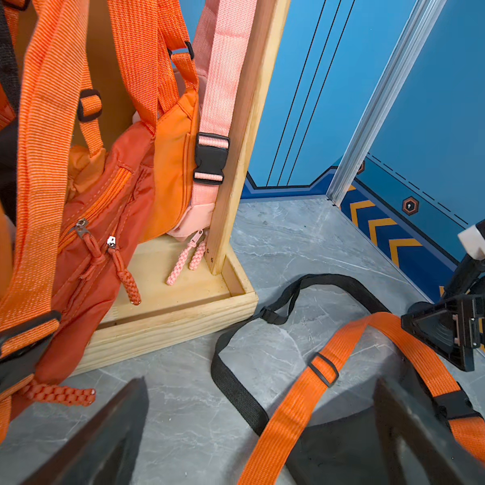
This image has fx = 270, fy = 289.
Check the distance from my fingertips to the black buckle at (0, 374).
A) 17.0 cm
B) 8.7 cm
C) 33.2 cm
A)
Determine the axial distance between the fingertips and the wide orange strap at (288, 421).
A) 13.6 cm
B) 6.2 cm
A)
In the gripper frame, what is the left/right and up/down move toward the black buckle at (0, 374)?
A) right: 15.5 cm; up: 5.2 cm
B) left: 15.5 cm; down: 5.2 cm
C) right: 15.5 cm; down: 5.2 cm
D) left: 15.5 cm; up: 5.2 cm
B)
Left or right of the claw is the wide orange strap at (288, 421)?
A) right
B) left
A)
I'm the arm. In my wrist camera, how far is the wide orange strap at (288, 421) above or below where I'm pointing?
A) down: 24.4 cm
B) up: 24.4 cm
A)
